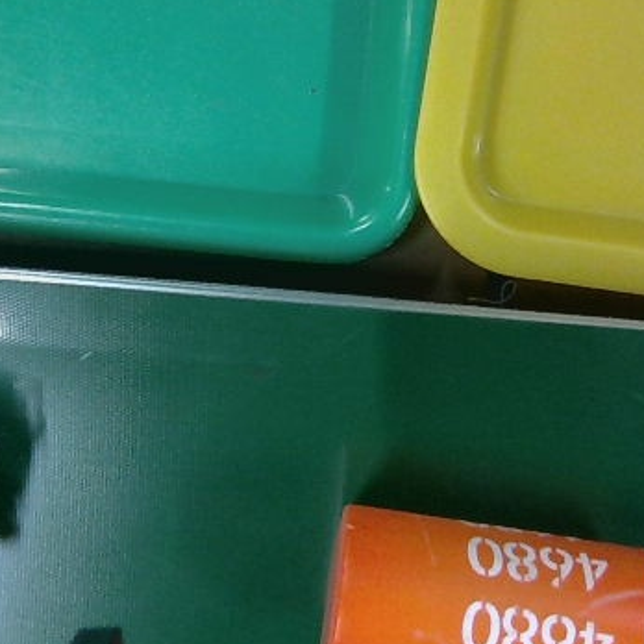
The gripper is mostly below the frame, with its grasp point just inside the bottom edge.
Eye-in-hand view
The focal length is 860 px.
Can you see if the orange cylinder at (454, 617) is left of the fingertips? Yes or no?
No.
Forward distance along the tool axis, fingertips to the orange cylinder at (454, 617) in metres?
0.042
